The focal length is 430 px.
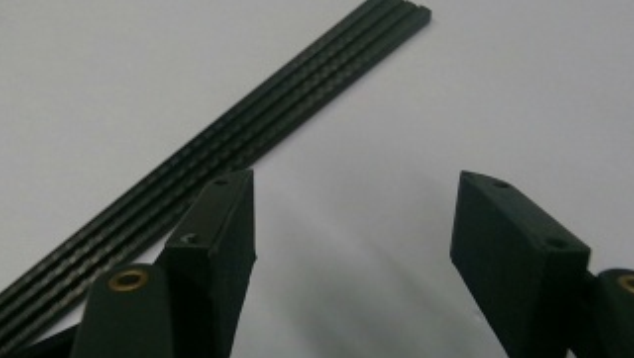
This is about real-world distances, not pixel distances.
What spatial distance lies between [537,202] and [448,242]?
0.031 m

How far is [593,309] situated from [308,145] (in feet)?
0.336

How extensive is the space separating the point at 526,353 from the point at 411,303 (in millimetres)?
50

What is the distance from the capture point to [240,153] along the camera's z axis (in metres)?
0.148

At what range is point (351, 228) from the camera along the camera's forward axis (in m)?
0.135

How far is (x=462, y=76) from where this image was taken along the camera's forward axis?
0.523ft

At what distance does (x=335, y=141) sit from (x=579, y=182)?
0.078 m

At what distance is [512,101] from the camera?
15.2cm

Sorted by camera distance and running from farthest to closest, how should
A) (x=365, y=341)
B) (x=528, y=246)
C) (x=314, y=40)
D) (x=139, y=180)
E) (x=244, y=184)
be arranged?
(x=314, y=40), (x=139, y=180), (x=365, y=341), (x=244, y=184), (x=528, y=246)

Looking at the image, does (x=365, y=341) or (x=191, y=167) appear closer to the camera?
(x=365, y=341)

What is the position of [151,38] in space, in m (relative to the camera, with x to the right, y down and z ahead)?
(-0.073, -0.062, 0.187)

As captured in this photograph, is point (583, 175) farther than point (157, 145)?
No

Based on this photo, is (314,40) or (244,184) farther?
(314,40)

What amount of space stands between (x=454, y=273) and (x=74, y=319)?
114 millimetres

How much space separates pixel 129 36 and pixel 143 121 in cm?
5.1

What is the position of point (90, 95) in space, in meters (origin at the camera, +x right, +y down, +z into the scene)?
(-0.093, -0.034, 0.174)

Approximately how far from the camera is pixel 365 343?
0.119 m

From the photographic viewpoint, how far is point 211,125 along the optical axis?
155mm

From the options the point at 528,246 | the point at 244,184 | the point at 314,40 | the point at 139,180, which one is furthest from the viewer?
the point at 314,40

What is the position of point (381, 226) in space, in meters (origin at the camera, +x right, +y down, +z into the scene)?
(0.020, 0.015, 0.134)

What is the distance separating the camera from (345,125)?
0.154 m

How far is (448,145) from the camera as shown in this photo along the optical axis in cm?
14.6

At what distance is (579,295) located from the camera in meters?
0.069
